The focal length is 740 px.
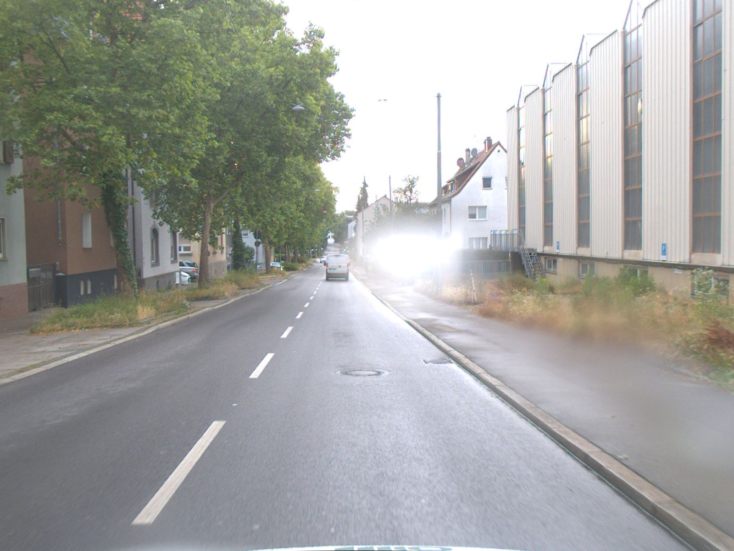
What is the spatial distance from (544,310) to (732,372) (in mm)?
9051

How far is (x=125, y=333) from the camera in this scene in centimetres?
1703

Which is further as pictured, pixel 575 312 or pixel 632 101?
pixel 632 101

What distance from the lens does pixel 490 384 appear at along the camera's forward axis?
10.0 meters

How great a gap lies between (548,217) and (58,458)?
37977 mm

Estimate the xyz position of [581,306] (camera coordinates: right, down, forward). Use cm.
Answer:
(458, 64, 1591)

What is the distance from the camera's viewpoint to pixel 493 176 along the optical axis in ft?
232

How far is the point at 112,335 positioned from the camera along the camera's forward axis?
16.5m

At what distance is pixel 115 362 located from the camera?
1244 centimetres

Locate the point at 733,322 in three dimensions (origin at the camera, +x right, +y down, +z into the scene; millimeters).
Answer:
(6335, 777, 12911)

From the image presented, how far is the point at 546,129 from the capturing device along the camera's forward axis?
4163 centimetres

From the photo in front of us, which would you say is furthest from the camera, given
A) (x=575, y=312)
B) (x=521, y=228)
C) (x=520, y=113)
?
(x=520, y=113)

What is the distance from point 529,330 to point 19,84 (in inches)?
513

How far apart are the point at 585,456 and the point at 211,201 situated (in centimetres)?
3161

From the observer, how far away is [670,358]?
33.9ft

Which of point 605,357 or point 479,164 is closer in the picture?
point 605,357

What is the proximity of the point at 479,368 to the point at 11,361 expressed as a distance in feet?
25.3

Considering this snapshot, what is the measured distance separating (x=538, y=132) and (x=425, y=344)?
98.8 ft

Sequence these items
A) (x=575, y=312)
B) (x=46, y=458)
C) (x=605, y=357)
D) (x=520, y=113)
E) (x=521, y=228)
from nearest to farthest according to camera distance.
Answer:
(x=46, y=458) < (x=605, y=357) < (x=575, y=312) < (x=521, y=228) < (x=520, y=113)

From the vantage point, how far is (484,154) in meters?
73.4

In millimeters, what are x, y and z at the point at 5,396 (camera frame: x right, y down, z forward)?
(-4410, 1412, 8985)

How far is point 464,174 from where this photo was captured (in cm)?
7243

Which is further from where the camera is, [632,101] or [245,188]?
[245,188]
